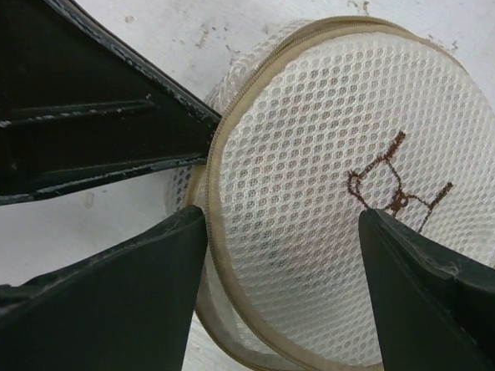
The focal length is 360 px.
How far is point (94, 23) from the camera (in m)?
0.110
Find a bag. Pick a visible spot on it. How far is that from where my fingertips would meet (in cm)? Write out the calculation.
Where the fingertips would meet: at (282, 214), depth ≈ 14.9 cm
Bag: at (357, 130), depth ≈ 14.4 cm
Forward = object depth - fingertip depth = 14.4 - 14.9 = -0.5 cm
Right of the fingertips ≈ 3.0 cm
Down from the fingertips ≈ -3.4 cm
Total distance = sqrt(forward^2 + right^2 + down^2) = sqrt((-0.5)^2 + 3.0^2 + (-3.4)^2) = 4.6 cm
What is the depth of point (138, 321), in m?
0.083
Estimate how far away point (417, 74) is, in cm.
15.2
